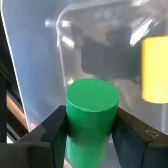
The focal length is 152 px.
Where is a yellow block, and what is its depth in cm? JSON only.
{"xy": [162, 69], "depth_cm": 13.2}
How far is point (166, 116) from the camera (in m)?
0.182
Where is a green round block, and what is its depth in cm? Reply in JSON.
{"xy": [91, 101], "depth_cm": 7.8}
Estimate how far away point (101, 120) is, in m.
0.077
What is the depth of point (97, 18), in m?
0.168
